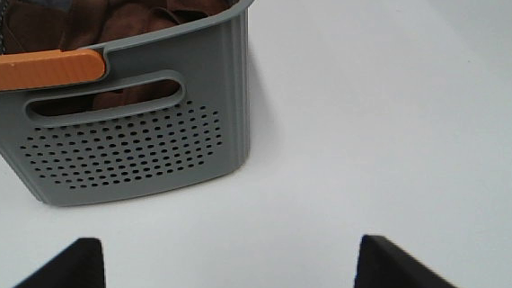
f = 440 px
Suppose you drive the end effector forward by 6 inches. Would you still come up short of the grey perforated basket at (142, 144)? True or false?
True.
How much lateral travel brings the tool tip in line with the grey perforated basket at (142, 144)?
2.8 inches to the left.
Tell me the horizontal and vertical moves to align the end effector with the orange handle at (25, 68).
5.3 inches to the left, 0.7 inches up.
How far does the hand have to reach forward to get level with the orange handle at (25, 68)?
~7.9 inches.
